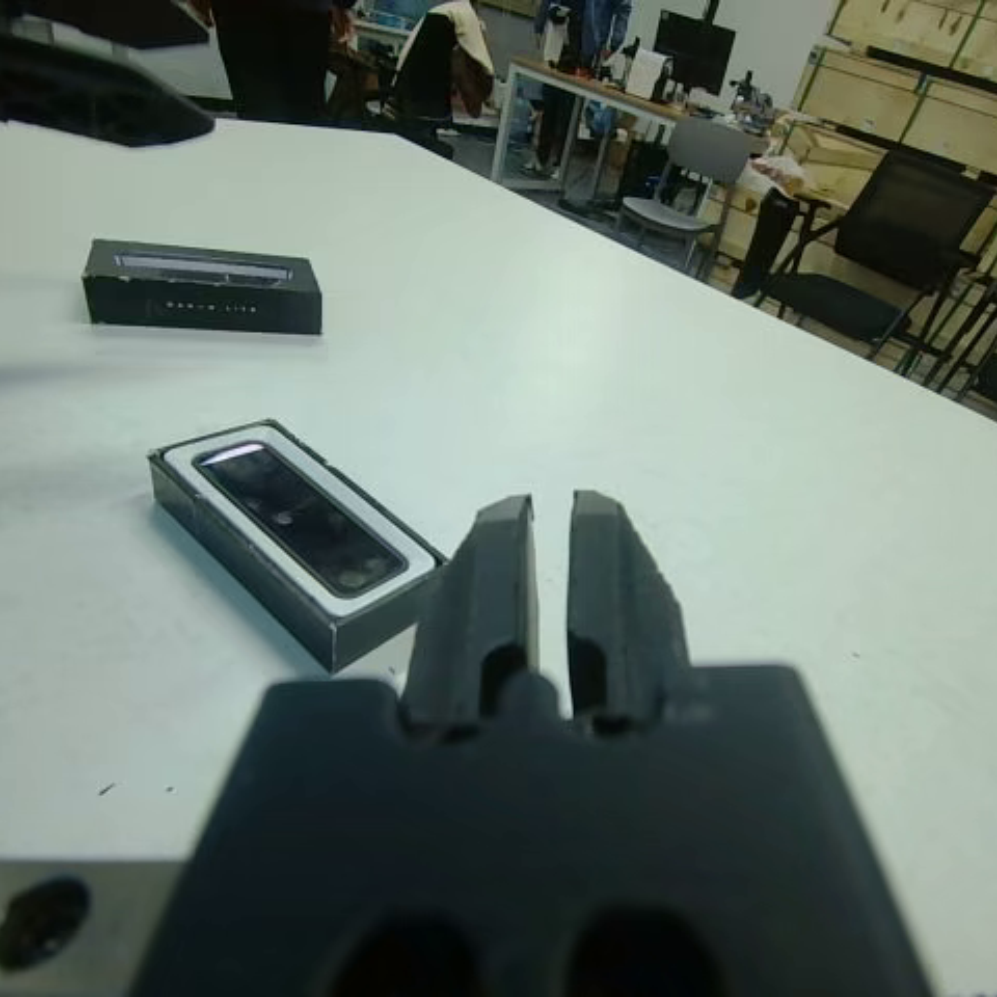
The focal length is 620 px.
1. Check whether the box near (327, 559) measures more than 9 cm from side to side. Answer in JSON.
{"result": false}
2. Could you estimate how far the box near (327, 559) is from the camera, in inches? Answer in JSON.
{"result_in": 7.9}
